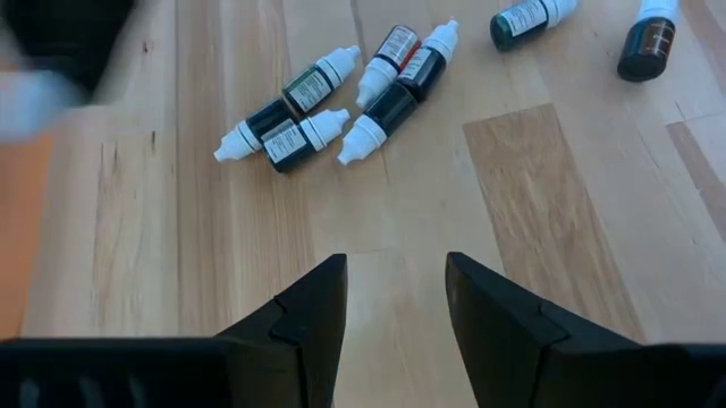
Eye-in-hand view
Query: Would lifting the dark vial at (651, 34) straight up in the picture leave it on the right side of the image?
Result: yes
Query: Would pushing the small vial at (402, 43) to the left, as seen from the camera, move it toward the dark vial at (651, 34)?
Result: no
